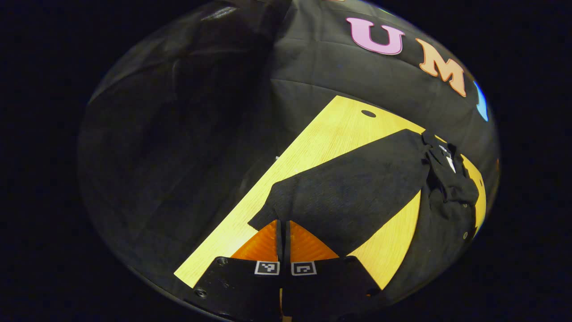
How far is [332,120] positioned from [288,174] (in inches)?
8.66

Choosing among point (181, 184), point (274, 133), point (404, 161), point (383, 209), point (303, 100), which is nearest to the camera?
point (383, 209)

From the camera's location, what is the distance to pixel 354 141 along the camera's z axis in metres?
0.257

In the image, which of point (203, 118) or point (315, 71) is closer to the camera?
point (203, 118)

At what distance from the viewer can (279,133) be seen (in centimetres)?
100.1

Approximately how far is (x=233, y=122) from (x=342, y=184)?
1.687 feet

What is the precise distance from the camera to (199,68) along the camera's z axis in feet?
0.760

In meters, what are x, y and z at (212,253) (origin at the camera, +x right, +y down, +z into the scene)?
(-0.076, 0.106, 0.102)

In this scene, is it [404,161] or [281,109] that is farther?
[281,109]

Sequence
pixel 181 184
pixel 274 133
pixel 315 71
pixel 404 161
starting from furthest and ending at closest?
pixel 274 133 → pixel 315 71 → pixel 181 184 → pixel 404 161

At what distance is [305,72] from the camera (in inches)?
24.55

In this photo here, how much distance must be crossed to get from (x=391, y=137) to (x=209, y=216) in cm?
71.7

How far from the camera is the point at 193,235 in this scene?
40.5 centimetres

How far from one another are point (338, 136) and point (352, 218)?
18.3 cm

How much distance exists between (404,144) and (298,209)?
0.316 m

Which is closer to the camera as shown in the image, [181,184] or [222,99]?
[181,184]

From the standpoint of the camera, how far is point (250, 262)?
0.061m

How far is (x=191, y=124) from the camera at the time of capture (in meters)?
0.311

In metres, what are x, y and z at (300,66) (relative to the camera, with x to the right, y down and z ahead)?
(0.083, -0.600, 0.609)

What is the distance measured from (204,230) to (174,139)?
453 mm

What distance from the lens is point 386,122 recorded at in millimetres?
355

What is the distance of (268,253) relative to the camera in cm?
7.7

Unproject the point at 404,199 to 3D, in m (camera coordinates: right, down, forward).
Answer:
(0.181, 0.064, 0.152)
